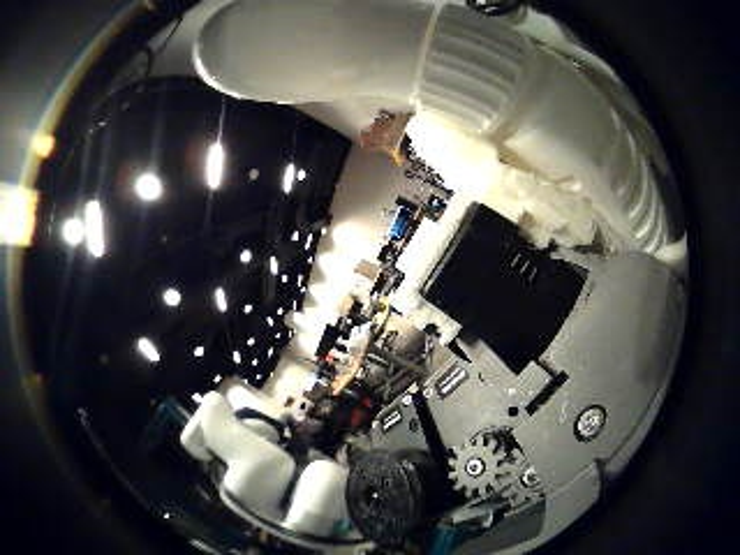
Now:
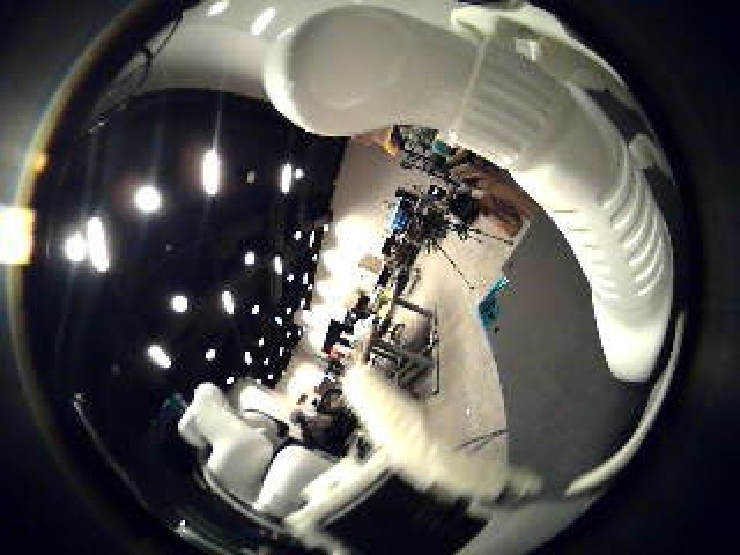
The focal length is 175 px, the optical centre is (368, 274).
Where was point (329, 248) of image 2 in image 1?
[325, 251]
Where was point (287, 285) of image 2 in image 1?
[281, 286]
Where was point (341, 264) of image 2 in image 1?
[336, 268]
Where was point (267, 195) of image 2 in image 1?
[267, 194]
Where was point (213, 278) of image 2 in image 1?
[208, 274]
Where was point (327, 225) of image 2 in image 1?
[325, 228]
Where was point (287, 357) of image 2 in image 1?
[276, 358]
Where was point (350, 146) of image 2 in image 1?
[353, 151]
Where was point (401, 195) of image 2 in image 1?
[401, 204]
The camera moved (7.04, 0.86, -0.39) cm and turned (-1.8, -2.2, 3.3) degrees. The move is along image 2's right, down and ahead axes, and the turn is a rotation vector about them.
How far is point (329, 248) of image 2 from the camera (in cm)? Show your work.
Same point in image 1: (325, 251)
Lens distortion: small
Without the rotation = (325, 251) rotated by (1.8, 2.2, -3.3) degrees = (330, 248)
Parallax in x = 330 - 329 = 1 px, too small to triangulate
Depth by eye: about 730.9 cm
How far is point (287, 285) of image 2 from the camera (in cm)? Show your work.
Same point in image 1: (281, 286)
Lens distortion: small
Without the rotation = (281, 286) rotated by (1.8, 2.2, -3.3) degrees = (290, 285)
Parallax in x = 290 - 287 = 3 px, too small to triangulate
Depth by eye: about 651.0 cm
